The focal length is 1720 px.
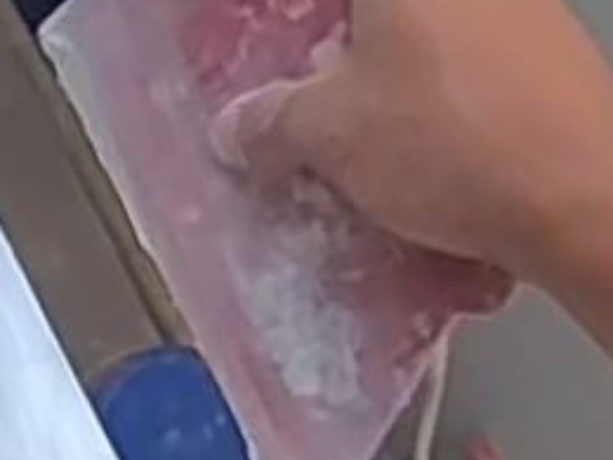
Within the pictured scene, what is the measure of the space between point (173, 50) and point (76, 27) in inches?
1.47

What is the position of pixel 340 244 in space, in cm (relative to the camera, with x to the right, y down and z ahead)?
(0.9, 0.4, 49.0)

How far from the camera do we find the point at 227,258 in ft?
1.696

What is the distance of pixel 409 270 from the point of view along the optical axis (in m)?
0.479

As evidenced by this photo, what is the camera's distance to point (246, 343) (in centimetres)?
51.8

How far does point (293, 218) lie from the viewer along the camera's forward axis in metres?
0.497

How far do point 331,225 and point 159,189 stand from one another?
0.068 metres

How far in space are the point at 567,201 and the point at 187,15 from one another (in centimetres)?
16.7

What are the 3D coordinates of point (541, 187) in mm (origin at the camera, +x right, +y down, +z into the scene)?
(52, -10, 391)

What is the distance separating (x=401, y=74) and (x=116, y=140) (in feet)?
0.472

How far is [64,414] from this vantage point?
52.9 cm

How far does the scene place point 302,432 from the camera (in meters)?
0.508

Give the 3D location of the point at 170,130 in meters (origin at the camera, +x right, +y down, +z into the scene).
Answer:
(-0.041, -0.030, 0.524)

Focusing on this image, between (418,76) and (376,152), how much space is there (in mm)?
21

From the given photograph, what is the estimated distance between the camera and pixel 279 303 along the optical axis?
0.509m

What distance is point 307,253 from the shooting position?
1.633 ft

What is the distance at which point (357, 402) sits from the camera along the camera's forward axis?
1.626 ft
